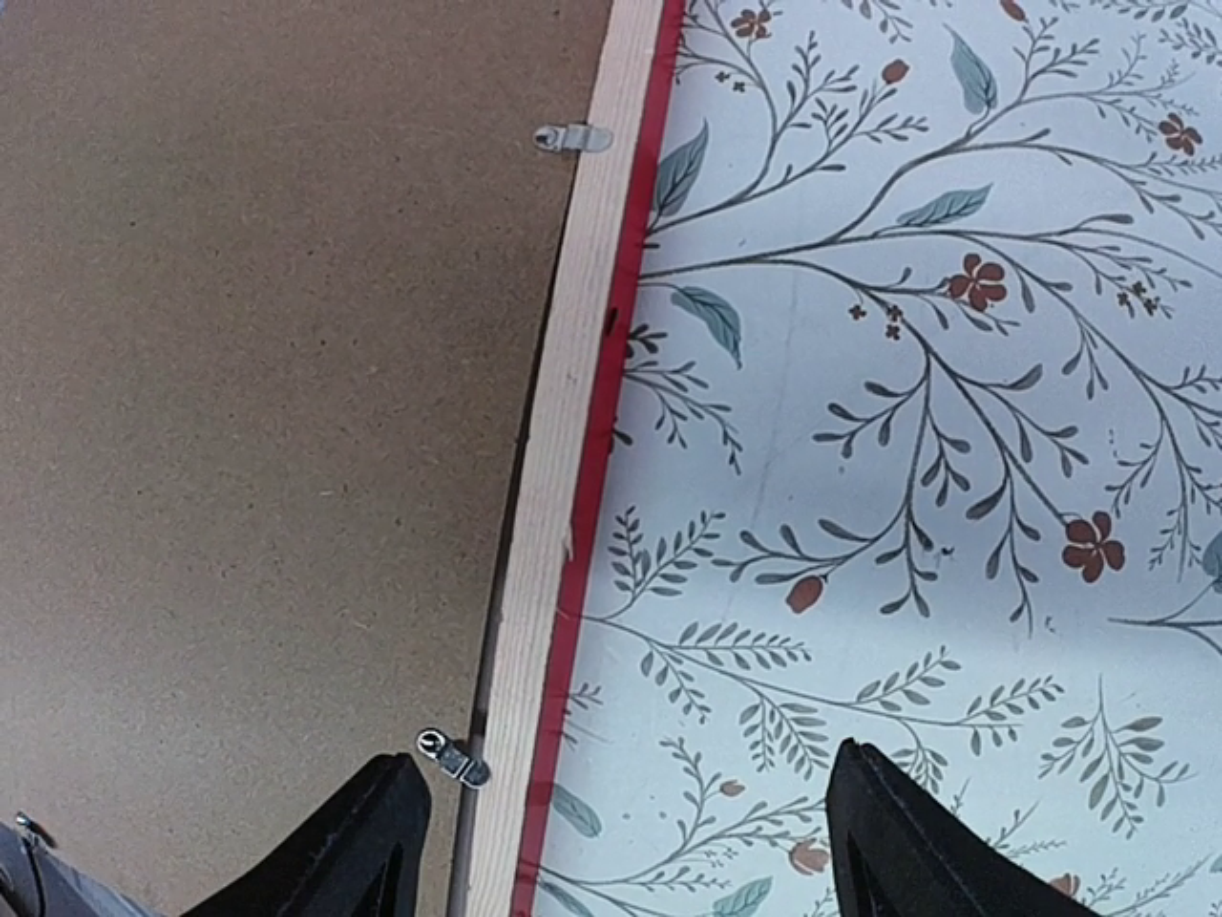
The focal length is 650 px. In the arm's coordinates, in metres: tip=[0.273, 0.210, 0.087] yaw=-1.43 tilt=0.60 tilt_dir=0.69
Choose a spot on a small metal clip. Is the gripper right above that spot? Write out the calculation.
Small metal clip: pixel (434, 744)
Going straight down, the gripper lands at: (720, 663)
Error right in the picture ≈ -0.077 m
Error up in the picture ≈ -0.025 m
Picture right, in the arm's axes = (cos(yaw), sin(yaw)) = (cos(-1.43), sin(-1.43)) = (0.140, -0.990)
Picture up, in the arm's axes = (-sin(yaw), cos(yaw)) = (0.990, 0.140)
Move = error right * picture right + error up * picture up = -0.077 * (0.140, -0.990) + (-0.025) * (0.990, 0.140) = (-0.036, 0.073) m
New position = tip + move = (0.273, 0.210) + (-0.036, 0.073) = (0.237, 0.283) m
Distance to move = sqrt((-0.036)^2 + 0.073^2) = 0.081 m
Lined up (within 0.02 m)? 0.081 >= 0.02, so no
